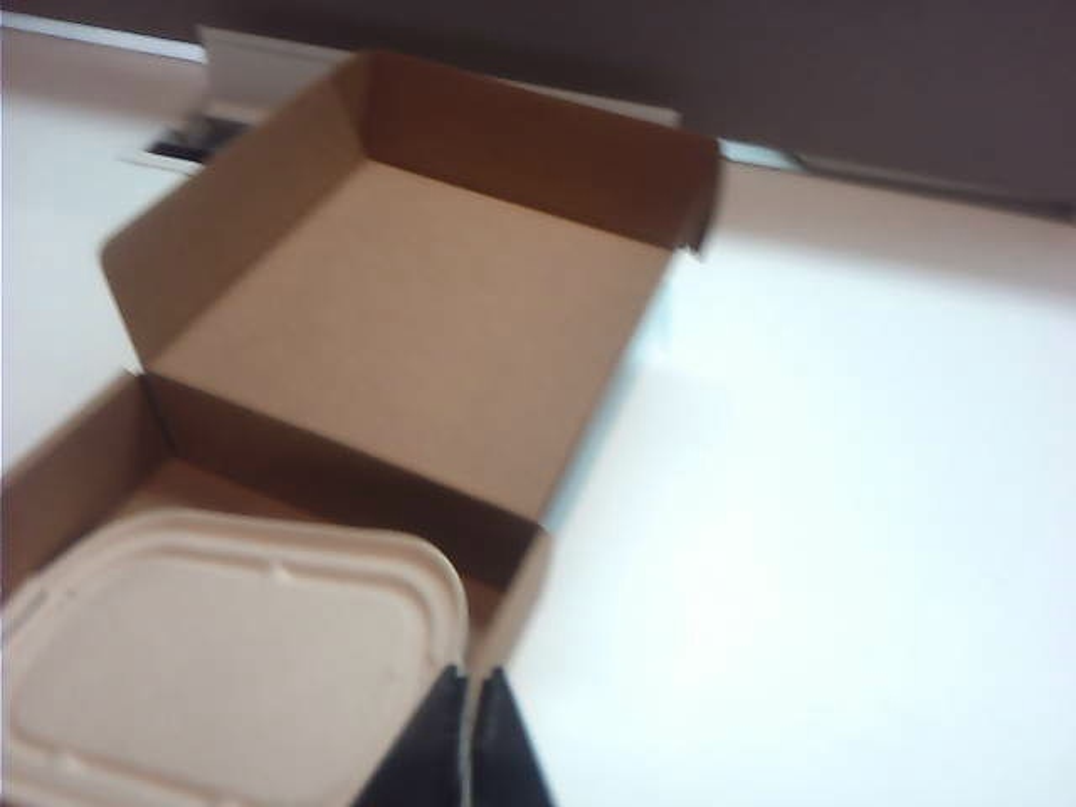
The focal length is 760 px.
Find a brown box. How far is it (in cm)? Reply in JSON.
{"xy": [382, 310], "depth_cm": 36.7}
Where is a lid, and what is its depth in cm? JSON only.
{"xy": [207, 659], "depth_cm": 28.6}
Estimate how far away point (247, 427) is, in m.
0.33
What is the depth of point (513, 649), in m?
0.32
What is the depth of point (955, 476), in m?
0.41
